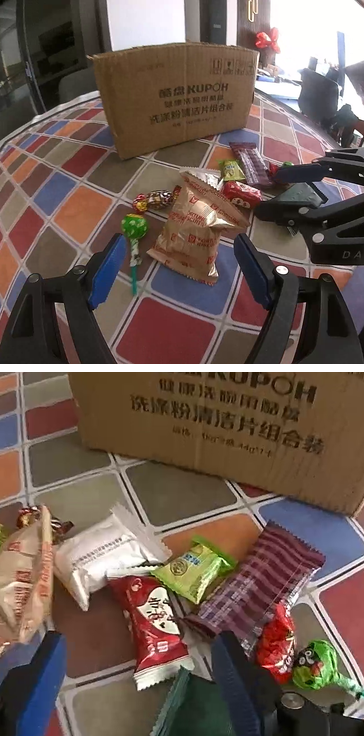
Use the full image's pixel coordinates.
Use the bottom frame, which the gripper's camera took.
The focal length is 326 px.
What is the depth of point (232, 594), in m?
0.170
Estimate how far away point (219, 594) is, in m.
0.170
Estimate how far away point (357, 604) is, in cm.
16.7
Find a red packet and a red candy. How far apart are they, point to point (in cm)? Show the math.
Red packet: pixel (153, 625), depth ≈ 14.9 cm
Red candy: pixel (274, 646), depth ≈ 13.8 cm
Difference across the image ≈ 5.7 cm
Depth difference = 14.9 - 13.8 = 1.1 cm
Total distance = √(difference across the image² + depth difference²) = √(5.7² + 1.1²) = 5.8 cm
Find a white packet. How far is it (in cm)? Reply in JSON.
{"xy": [103, 556], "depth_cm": 17.0}
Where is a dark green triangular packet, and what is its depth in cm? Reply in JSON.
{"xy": [198, 730], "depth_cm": 12.7}
